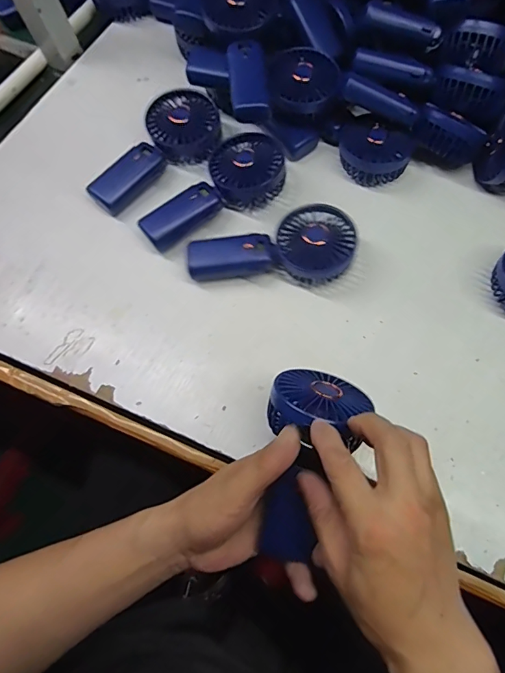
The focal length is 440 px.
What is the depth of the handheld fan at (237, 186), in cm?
50.1
